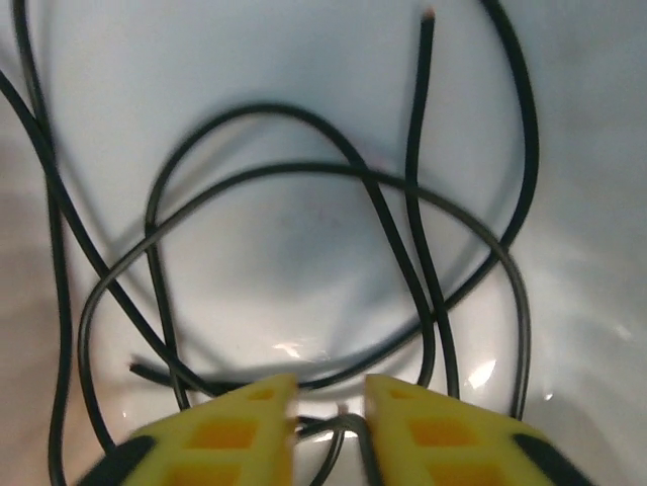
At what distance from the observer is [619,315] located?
8.7cm

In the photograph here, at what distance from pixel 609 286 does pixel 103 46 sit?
13.8cm

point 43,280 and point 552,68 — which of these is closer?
point 552,68

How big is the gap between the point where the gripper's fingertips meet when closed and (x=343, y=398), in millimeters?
28

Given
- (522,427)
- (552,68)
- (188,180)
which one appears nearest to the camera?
(522,427)

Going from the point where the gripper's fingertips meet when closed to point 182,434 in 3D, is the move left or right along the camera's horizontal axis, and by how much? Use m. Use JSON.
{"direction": "left", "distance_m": 0.025}

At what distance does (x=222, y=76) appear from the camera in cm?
10.3

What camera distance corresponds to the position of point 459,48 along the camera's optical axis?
95 mm

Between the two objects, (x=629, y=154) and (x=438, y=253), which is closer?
(x=629, y=154)

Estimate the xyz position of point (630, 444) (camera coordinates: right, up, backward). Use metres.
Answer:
(0.068, -0.044, -0.087)

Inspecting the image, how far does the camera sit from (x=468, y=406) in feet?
0.238

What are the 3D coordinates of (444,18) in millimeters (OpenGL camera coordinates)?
(29, 55, -94)

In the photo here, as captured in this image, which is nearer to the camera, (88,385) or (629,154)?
(629,154)

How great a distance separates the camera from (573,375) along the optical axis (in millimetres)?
101

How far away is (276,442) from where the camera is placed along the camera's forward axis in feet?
0.230

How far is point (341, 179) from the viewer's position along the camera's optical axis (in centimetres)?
10.6

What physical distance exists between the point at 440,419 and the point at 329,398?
0.178ft

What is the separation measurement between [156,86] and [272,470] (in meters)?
0.097

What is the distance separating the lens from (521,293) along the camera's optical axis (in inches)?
4.06

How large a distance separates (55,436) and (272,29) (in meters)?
0.124

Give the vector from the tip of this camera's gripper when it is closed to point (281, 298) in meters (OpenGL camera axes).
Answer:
(-0.014, 0.020, -0.022)

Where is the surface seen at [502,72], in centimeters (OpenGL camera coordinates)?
(4.3, 4.2, -9.5)

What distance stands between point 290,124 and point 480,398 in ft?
0.307

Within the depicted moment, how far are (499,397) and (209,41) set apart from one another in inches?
4.94

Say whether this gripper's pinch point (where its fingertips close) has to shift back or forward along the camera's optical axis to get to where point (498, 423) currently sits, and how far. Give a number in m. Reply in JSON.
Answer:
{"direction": "back", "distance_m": 0.026}

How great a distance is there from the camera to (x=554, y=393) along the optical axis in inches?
4.18

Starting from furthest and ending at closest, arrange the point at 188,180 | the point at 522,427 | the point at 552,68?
1. the point at 188,180
2. the point at 552,68
3. the point at 522,427
